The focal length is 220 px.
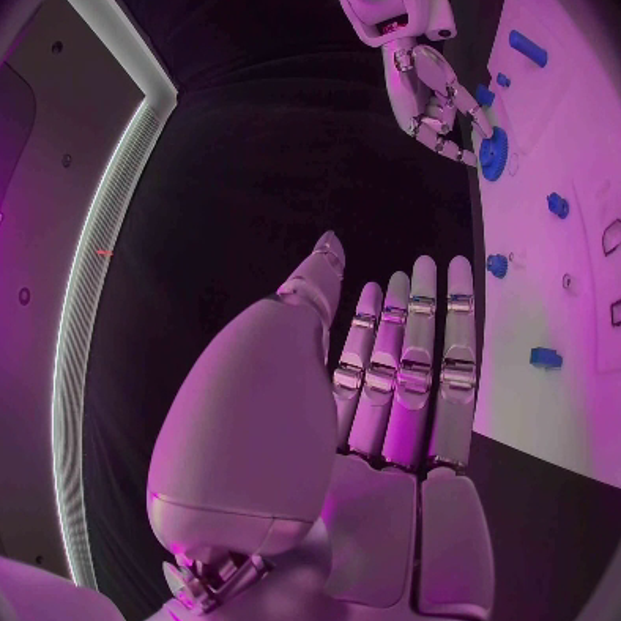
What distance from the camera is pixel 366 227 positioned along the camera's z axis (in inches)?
23.70

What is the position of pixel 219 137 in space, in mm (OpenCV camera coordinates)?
(-434, -682, 882)

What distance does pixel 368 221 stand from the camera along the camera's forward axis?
0.605 m

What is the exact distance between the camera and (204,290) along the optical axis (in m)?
0.697

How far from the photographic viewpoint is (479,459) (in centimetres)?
18.3

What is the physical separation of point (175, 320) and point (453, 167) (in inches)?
41.65

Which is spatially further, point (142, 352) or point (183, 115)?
point (183, 115)

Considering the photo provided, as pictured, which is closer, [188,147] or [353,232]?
[353,232]

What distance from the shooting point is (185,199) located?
0.837 m

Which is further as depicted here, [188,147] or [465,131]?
[188,147]

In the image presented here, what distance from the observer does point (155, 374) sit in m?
0.685

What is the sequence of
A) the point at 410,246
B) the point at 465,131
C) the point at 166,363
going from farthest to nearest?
the point at 166,363 > the point at 410,246 > the point at 465,131

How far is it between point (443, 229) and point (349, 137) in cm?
42.1

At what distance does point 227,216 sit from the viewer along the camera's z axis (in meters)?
0.741

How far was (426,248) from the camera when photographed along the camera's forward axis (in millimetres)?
547

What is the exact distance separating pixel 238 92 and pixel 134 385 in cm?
132.1

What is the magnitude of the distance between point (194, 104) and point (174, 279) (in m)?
1.083

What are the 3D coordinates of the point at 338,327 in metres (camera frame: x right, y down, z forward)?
(0.073, 0.034, 0.567)

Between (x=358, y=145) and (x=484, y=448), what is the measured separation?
76.9 cm

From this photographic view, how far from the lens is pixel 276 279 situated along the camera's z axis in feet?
2.084

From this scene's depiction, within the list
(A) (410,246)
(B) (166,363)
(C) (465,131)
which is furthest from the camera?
(B) (166,363)

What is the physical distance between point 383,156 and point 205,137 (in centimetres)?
88.7

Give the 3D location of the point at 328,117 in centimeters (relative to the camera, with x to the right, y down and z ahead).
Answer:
(7.5, -61.9, 74.1)
